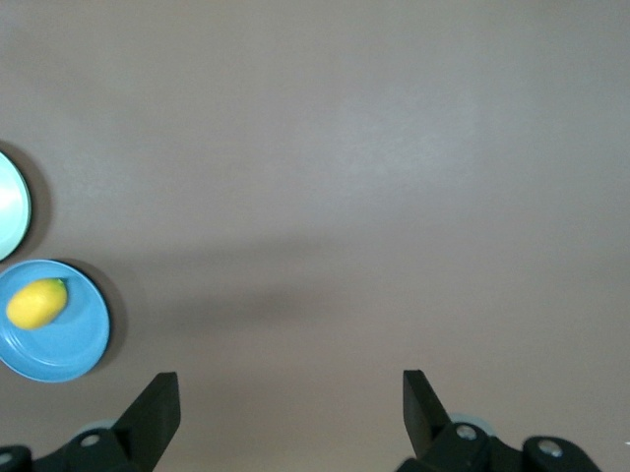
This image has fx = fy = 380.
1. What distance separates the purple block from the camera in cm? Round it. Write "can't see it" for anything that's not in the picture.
can't see it
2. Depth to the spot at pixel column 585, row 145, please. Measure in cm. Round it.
The spot at pixel column 585, row 145 sits about 54 cm away.
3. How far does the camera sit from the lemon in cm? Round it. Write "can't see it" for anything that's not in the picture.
I'd estimate 56 cm.
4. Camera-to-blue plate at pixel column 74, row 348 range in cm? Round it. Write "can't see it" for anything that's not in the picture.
Its depth is about 61 cm.
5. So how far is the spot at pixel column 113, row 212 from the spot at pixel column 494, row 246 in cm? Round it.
Roughly 58 cm.
